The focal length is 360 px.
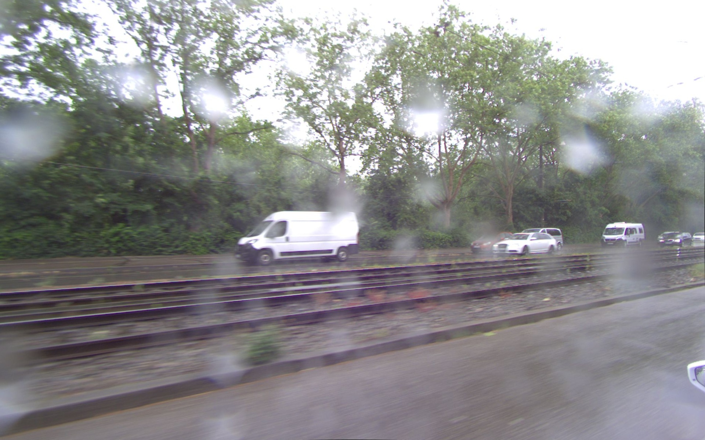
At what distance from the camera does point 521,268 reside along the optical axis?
39.8ft

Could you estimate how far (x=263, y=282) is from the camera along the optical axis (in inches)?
327

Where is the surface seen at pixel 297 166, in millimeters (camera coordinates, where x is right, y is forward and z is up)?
(-8433, 53343, 8014)

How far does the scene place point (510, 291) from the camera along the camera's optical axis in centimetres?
790

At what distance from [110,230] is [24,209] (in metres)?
3.44

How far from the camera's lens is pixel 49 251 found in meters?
16.6

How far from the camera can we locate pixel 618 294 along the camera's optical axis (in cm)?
750

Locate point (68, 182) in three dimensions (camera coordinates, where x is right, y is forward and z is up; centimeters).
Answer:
(-1429, 1800, 194)

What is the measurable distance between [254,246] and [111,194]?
7.91m

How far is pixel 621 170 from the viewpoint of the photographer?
4480 cm

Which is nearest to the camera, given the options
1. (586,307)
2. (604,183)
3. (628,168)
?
(586,307)

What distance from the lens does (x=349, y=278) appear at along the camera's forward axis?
30.9 feet

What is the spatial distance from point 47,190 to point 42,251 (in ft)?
8.74

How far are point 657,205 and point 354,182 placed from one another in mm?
55779

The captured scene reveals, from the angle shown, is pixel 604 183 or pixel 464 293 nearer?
pixel 464 293

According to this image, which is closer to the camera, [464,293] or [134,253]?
[464,293]

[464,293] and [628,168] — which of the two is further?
[628,168]

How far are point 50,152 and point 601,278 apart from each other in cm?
2396

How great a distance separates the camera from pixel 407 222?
32.3 meters

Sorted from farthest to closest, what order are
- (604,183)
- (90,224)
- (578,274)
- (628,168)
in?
(604,183) > (628,168) > (90,224) > (578,274)

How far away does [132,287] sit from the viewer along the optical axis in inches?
317

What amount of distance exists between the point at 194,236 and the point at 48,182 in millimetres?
6812

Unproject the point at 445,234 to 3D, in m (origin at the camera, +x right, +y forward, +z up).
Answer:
(7.59, 30.52, -0.99)
